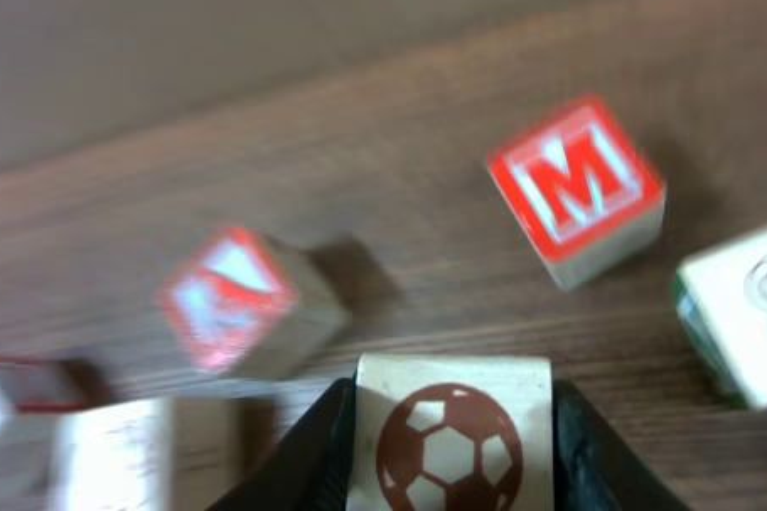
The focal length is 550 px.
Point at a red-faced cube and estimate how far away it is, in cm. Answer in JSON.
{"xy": [255, 311], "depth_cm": 13.6}
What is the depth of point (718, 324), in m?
0.105
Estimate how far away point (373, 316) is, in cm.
15.9
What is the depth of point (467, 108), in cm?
17.4
